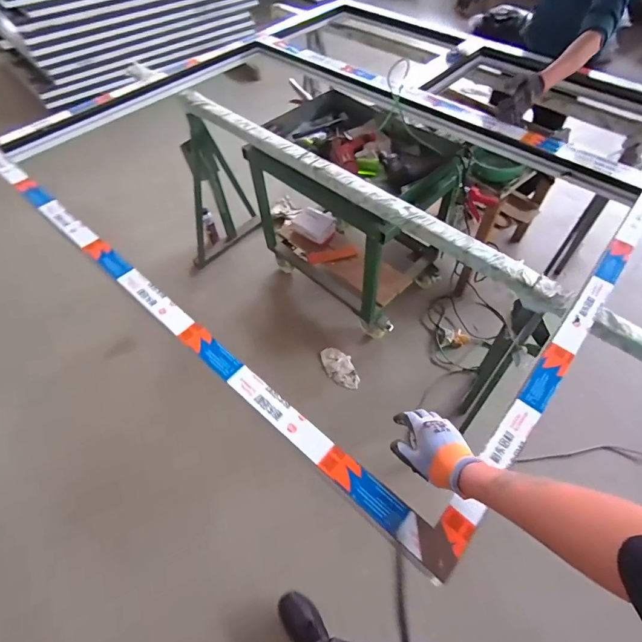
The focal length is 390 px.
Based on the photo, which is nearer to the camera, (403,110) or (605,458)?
(403,110)

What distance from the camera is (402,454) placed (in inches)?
24.22

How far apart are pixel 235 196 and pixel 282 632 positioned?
6.015ft

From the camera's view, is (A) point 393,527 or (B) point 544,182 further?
(B) point 544,182

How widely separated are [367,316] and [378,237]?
1.522 ft

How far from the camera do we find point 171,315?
33.02 inches

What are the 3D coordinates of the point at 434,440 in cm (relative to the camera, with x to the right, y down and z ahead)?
(17.0, 17.7, 59.2)

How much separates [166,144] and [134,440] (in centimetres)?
135.9

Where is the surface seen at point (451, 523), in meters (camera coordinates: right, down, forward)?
(0.196, 0.301, 0.599)

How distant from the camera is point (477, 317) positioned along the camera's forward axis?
6.240 ft

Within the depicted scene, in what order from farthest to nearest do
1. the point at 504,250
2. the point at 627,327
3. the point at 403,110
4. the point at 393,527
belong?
the point at 504,250
the point at 403,110
the point at 627,327
the point at 393,527

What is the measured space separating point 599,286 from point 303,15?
1.997 meters

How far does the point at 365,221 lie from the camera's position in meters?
1.239

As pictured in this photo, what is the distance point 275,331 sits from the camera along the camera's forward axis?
2.011 meters

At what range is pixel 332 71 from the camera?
1541 millimetres

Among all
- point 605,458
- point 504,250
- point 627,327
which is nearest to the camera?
point 627,327

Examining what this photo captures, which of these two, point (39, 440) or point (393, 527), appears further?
point (39, 440)

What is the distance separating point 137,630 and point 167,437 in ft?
1.327

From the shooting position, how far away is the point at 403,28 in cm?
174.4

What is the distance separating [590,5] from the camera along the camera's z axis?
3.871ft

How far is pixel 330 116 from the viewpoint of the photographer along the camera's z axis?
1.703m

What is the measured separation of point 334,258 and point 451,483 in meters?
1.429

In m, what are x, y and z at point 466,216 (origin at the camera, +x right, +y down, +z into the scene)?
(0.599, -0.429, 1.566)
